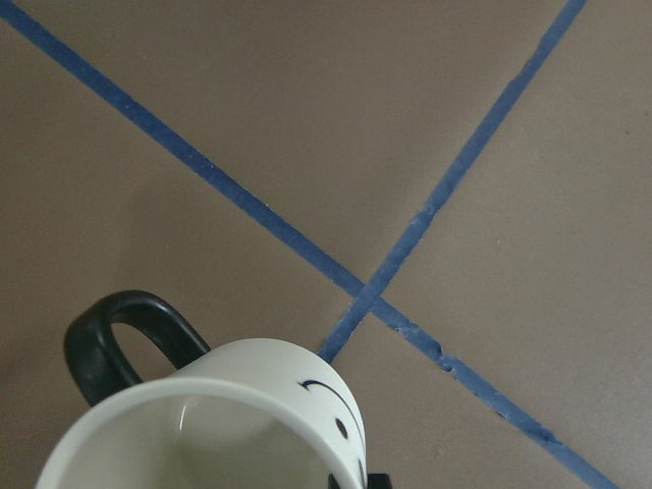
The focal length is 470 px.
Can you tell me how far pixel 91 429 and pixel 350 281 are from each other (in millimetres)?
155

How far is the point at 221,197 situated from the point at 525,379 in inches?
7.69

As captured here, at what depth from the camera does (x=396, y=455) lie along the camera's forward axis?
24.9cm

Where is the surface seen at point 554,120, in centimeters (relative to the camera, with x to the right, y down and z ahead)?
(13.8, -7.6, 28.6)

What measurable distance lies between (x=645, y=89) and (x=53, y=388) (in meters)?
0.381

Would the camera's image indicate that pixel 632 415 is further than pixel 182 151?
Yes

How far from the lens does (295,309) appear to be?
249 mm

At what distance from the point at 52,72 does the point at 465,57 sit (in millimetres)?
228

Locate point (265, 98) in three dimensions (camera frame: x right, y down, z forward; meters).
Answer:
(-0.033, -0.081, 0.259)

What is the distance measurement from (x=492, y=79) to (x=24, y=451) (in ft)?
1.041

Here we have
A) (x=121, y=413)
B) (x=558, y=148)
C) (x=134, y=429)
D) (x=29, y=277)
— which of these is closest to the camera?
(x=121, y=413)

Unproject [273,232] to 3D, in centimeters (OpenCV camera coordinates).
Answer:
(-2.8, -0.7, 25.1)

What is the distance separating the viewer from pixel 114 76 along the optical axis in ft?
0.811

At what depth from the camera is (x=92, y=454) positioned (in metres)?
0.127

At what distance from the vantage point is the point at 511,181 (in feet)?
0.909

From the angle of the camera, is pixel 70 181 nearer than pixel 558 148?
Yes

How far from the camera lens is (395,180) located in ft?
0.872

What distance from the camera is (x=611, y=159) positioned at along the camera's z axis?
289 millimetres

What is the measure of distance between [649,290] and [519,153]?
115 mm

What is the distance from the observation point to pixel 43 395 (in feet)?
0.739

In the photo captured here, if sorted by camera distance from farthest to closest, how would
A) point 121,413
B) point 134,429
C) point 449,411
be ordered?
1. point 449,411
2. point 134,429
3. point 121,413

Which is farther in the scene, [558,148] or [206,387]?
[558,148]

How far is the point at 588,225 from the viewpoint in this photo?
11.10 inches
